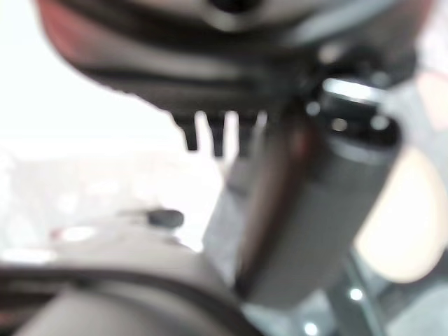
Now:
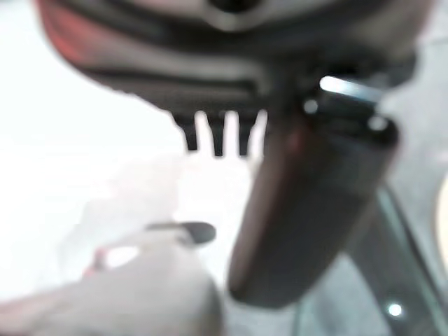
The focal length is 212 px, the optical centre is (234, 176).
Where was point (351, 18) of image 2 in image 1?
on the gripper
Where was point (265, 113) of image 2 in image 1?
on the gripper
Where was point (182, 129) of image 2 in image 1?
on the gripper
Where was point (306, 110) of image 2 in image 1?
on the gripper
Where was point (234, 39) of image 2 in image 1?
on the gripper
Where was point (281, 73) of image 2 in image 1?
on the gripper
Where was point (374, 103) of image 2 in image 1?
on the gripper
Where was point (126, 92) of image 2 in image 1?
on the gripper
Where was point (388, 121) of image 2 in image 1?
on the gripper
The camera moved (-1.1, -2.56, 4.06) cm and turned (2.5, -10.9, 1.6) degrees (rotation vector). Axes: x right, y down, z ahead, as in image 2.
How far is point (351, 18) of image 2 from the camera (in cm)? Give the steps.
In image 1: it moves with the camera, so can't triangulate
Depth by eye ≈ 4.2 cm
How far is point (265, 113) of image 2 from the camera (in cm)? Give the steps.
In image 1: it moves with the camera, so can't triangulate
Depth by eye ≈ 6.4 cm
